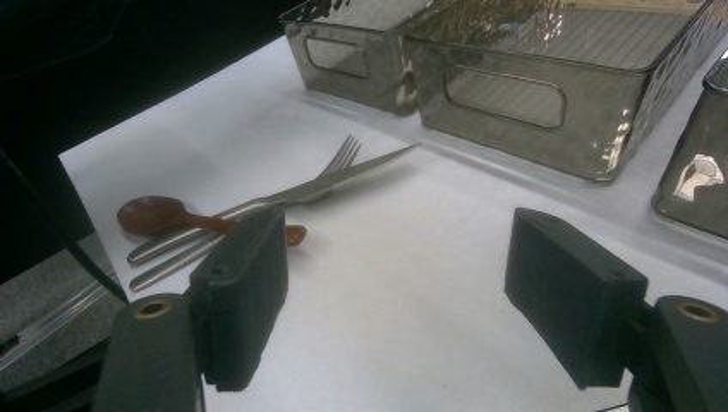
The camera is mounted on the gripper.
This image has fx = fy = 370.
### Point (30,361) and the table at (404,258): which is further from the camera?
Point (30,361).

### Need the farther of point (502,30) and point (148,332) from the camera.
Point (502,30).

### Need depth of point (76,98) from the camera.
~102.6 cm.

### Which sits closer to the camera, point (84,327) or point (643,40), in this frame?
Point (643,40).

### Is point (557,378) at less than 20 cm from the camera?
Yes.

